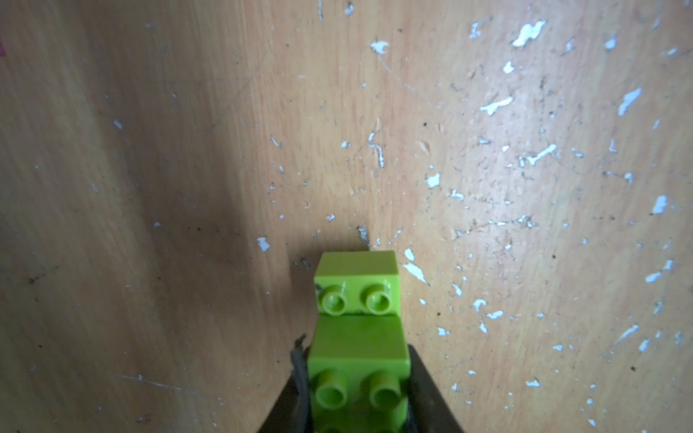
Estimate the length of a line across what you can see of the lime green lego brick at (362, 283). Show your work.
Physical span ≈ 2.9 cm
Edges: (314, 283), (400, 283)
Span in the image = 400 − 314 = 86 px
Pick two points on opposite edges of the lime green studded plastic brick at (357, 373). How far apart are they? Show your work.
Physical span ≈ 2.9 cm
Edges: (308, 373), (409, 373)
Span in the image = 409 − 308 = 101 px
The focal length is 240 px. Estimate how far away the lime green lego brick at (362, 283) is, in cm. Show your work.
Depth = focal length × physical span ÷ span in the image = 240 × 2.9 ÷ 86 = 8.1 cm
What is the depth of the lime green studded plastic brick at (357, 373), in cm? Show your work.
Depth = focal length × physical span ÷ span in the image = 240 × 2.9 ÷ 101 = 6.9 cm
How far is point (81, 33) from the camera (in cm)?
9.7
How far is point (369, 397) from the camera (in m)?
0.066
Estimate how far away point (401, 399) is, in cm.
7.0
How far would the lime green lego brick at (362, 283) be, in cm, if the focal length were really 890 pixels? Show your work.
Depth = focal length × physical span ÷ span in the image = 890 × 2.9 ÷ 86 = 30.0 cm
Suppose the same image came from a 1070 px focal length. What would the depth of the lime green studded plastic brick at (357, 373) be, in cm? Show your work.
Depth = focal length × physical span ÷ span in the image = 1070 × 2.9 ÷ 101 = 30.7 cm
